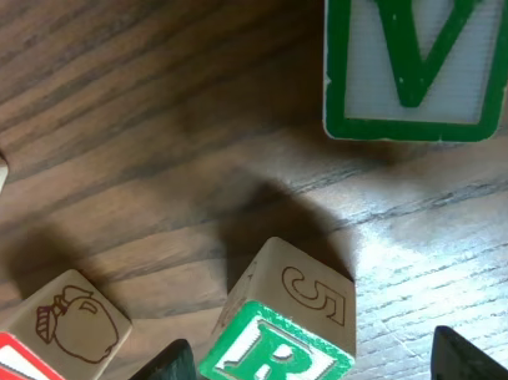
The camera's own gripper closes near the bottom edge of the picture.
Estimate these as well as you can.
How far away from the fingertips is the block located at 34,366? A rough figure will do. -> About 8 cm.
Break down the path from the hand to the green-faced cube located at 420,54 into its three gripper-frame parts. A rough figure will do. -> Right 2 cm, then up 7 cm, then back 0 cm.
